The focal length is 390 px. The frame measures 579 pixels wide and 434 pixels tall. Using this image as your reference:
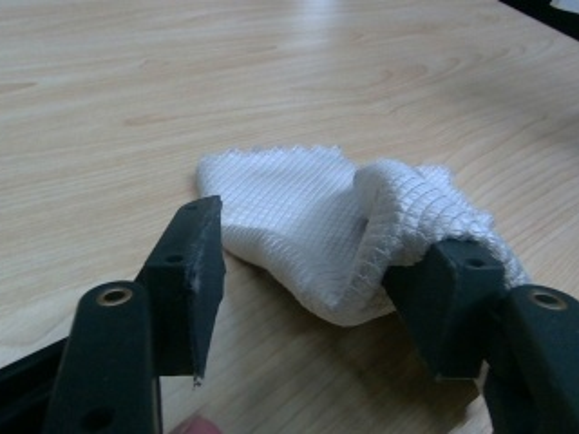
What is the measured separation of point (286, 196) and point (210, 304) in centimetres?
10.8

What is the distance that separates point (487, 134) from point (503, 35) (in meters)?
0.227

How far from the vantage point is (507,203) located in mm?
236

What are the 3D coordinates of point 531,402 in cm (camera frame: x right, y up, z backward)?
(3.9, -3.0, -6.6)

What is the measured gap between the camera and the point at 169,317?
7.1cm

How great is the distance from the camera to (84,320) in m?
0.061

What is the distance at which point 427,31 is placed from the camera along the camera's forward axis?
15.85 inches

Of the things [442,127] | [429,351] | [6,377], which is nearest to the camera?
[6,377]

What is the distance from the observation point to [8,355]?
12.5cm

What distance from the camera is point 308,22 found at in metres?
0.359

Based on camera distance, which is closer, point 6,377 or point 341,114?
point 6,377

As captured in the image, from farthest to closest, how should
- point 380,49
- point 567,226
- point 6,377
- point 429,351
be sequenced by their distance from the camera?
point 380,49 → point 567,226 → point 429,351 → point 6,377

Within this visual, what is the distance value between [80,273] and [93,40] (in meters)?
0.194

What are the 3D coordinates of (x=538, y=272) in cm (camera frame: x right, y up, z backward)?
(12.5, -2.8, -20.3)

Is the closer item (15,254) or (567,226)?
(15,254)

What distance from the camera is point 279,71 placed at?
0.287 m

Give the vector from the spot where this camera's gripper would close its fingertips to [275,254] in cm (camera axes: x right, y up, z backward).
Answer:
(-0.9, -0.7, -4.4)

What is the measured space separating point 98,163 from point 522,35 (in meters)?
0.473

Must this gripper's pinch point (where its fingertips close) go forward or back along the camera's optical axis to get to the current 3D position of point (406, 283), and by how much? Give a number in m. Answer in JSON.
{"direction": "back", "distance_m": 0.021}

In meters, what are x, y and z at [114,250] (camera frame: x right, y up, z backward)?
(-0.073, -0.014, -0.160)

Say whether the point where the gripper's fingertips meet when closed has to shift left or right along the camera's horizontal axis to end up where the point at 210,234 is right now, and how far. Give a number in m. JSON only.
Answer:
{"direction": "left", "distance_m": 0.021}

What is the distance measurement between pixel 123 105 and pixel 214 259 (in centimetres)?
17.3

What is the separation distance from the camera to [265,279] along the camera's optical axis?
0.166 meters

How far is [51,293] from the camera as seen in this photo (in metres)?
0.142

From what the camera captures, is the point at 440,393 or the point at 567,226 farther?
the point at 567,226

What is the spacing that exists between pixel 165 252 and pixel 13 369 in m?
0.031

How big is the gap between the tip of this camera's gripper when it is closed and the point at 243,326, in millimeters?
54
